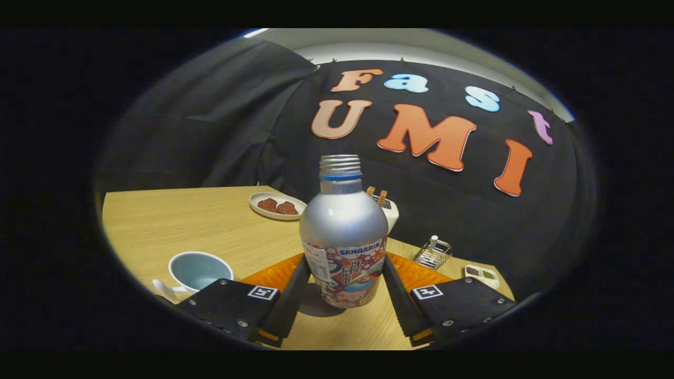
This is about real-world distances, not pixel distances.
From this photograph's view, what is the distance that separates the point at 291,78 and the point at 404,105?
731 mm

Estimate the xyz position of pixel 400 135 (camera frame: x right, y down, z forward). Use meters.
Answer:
(0.262, -0.311, 0.685)

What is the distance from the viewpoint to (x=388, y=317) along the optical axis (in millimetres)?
231

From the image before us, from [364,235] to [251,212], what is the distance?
487mm

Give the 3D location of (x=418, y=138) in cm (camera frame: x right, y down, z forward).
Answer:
(33.2, -28.8, 65.0)

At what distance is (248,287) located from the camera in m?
0.074

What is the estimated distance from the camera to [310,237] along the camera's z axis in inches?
4.21

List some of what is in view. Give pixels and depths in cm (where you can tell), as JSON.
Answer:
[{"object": "cup", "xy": [198, 271]}, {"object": "wooden table", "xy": [174, 220]}, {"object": "orange coaster", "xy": [421, 273], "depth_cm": 10.1}]

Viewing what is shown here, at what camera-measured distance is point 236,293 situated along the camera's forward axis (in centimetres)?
6.5

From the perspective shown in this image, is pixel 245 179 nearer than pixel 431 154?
No

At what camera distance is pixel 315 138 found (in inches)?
35.18

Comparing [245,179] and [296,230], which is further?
[245,179]

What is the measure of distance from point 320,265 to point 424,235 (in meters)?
0.701

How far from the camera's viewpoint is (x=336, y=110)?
0.816 metres

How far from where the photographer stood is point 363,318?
0.728 ft

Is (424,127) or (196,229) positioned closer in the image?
(196,229)

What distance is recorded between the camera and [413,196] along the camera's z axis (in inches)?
27.22

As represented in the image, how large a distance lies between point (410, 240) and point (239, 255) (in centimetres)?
67.6
